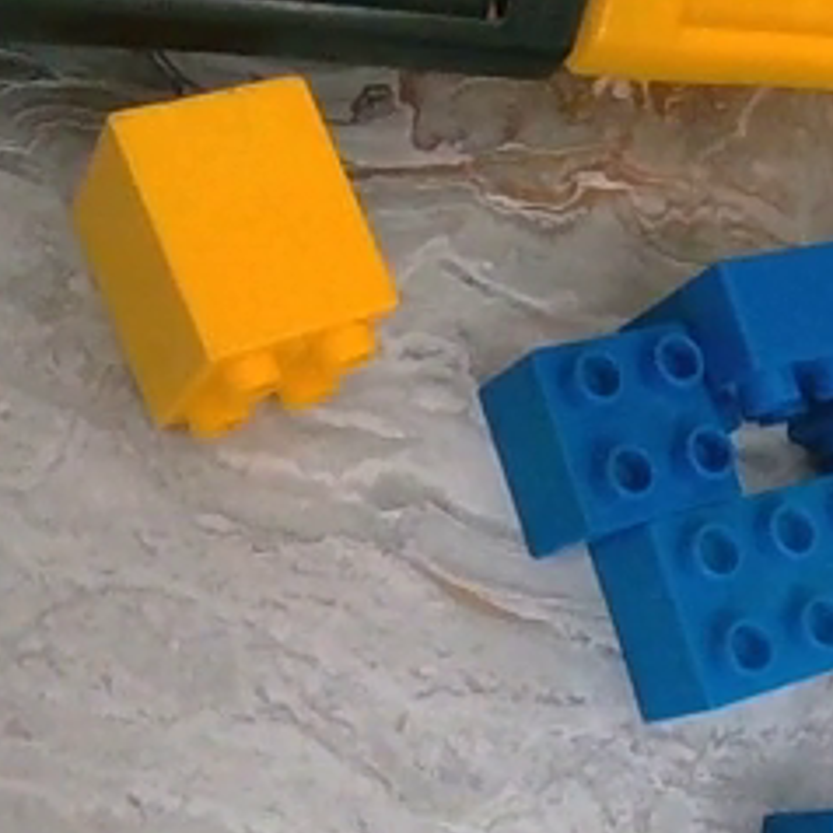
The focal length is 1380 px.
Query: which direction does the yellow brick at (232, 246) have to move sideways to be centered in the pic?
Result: right
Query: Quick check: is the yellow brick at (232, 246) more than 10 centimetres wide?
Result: No.
